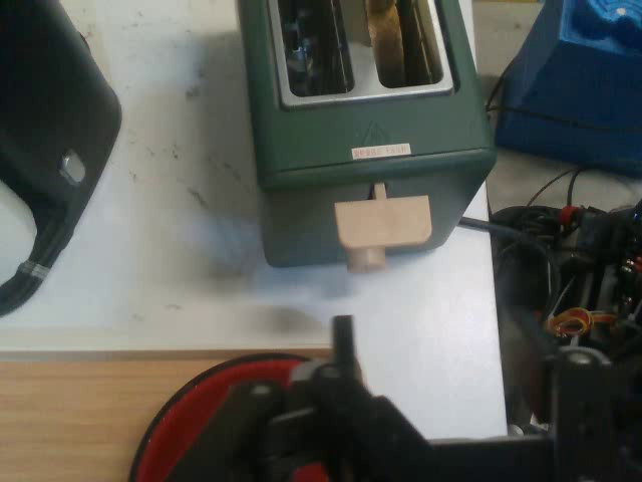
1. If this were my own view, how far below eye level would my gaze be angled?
70°
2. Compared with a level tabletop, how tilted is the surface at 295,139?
3°
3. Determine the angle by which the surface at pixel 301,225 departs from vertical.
1°
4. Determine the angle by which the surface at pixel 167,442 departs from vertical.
32°
